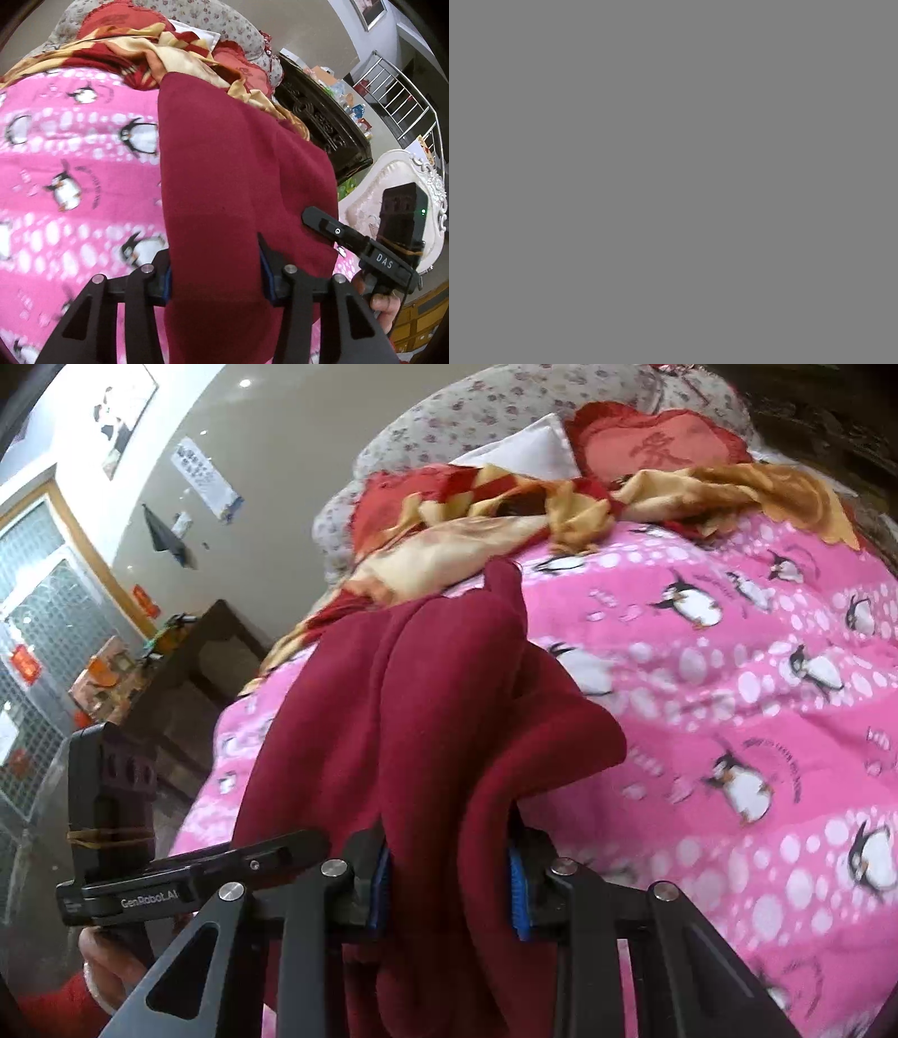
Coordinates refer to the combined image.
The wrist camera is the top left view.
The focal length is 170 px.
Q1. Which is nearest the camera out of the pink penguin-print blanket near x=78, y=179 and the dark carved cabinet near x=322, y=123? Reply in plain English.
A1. Of the pink penguin-print blanket near x=78, y=179 and the dark carved cabinet near x=322, y=123, the camera is closer to the pink penguin-print blanket.

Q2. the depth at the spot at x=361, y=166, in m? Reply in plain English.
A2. The camera is separated from the spot at x=361, y=166 by 0.905 m.

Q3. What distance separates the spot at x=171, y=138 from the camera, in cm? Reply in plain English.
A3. The camera is separated from the spot at x=171, y=138 by 10.7 cm.

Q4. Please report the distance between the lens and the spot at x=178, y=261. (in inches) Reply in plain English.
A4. Relative to the camera, the spot at x=178, y=261 sits at a depth of 3.2 in.

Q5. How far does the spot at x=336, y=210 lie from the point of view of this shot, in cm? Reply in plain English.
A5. The camera is separated from the spot at x=336, y=210 by 14.6 cm.

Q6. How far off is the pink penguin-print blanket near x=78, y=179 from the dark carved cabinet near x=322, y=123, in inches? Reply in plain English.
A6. Between the dark carved cabinet near x=322, y=123 and the pink penguin-print blanket near x=78, y=179, the distance is 47.4 in.

